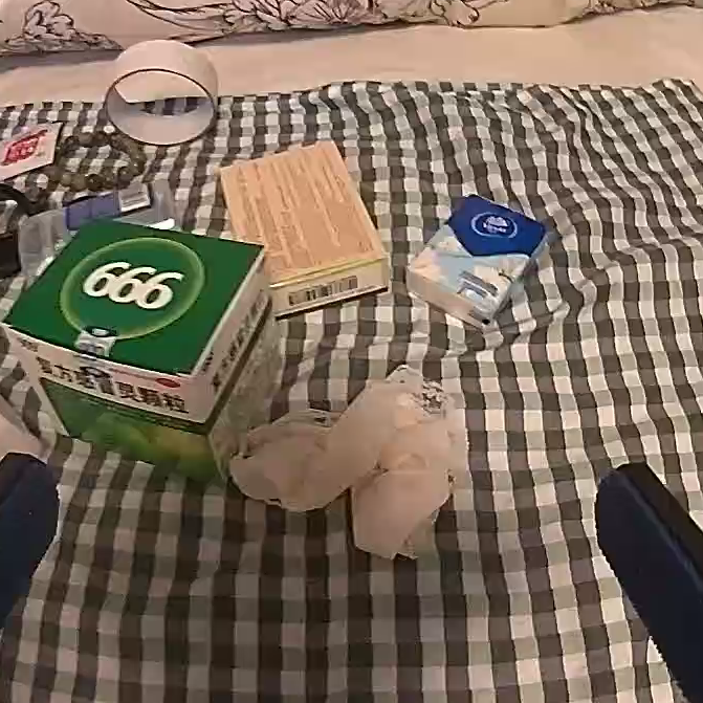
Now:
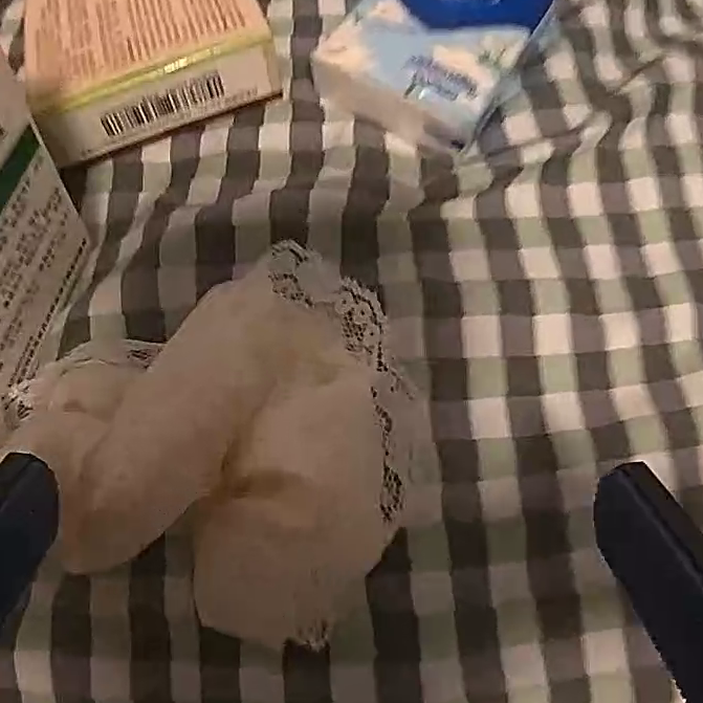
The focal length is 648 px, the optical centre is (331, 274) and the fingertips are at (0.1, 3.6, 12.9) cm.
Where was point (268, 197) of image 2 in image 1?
[386, 346]
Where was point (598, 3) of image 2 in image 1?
[574, 234]
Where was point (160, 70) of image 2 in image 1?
[326, 272]
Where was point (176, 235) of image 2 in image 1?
[337, 362]
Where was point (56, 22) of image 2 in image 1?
[256, 231]
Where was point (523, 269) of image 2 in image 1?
[518, 387]
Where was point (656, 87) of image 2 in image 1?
[600, 286]
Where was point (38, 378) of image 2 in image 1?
[263, 428]
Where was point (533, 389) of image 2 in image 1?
[522, 447]
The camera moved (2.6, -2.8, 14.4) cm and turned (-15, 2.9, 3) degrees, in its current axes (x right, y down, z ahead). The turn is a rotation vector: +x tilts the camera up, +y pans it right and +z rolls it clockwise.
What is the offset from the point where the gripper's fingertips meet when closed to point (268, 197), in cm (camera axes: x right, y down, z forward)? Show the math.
In image 1: (386, 346)
Lens distortion: small
With the camera's turn undone = (386, 346) rotated by (15, -2.9, -3) degrees = (352, 173)
Disparity in x = 352 - 268 = 84 px
Pixels from centre = 352 - 331 = 21 px
Depth = (focal length * move right - pixels from centre * move ahead) / disparity = (648 * 2.6 - 21 * 14.4) / 84 = (1684.8 - 302.4) / 84 = 1382.4 / 84 = 16.5 cm
Right of the camera = (x - centre x) * depth / focal length = (268 - 331) * 16.5 / 648 = -1.6 cm
Down from the camera = (y - centre y) * depth / focal length = (197 - 274) * 16.5 / 648 = -2.0 cm
From the fingertips = (right, down, depth) - fingertips = (-1.6, -2.0, 16.5) - (0.1, 3.6, 12.9) = (-1.7, -5.6, 3.6) cm
Is that point where the fingertips would close? no
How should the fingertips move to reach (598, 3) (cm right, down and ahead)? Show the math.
In image 1: (574, 234)
Lens distortion: too large to triangulate
Depth ≈ 19.7 cm
Right of the camera ≈ 9.3 cm
Down from the camera ≈ -9.4 cm
From the fingertips = (right, down, depth) - fingertips = (9.3, -9.4, 19.7) - (0.1, 3.6, 12.9) = (9.2, -13.0, 6.8) cm
Is that point where the fingertips would close? no
